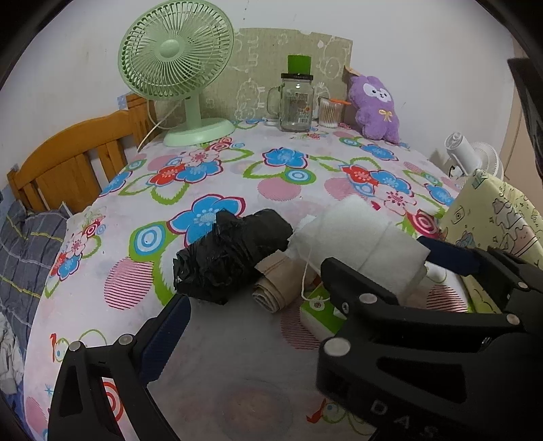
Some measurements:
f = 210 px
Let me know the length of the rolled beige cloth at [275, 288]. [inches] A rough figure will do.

2 in

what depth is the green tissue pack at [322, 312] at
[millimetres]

115 mm

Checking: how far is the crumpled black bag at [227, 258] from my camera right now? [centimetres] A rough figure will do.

14 cm

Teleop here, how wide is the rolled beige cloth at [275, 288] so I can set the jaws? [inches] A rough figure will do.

1 in

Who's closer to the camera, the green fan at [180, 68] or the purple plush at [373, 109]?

the green fan

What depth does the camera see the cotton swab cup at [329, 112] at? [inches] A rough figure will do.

18 in

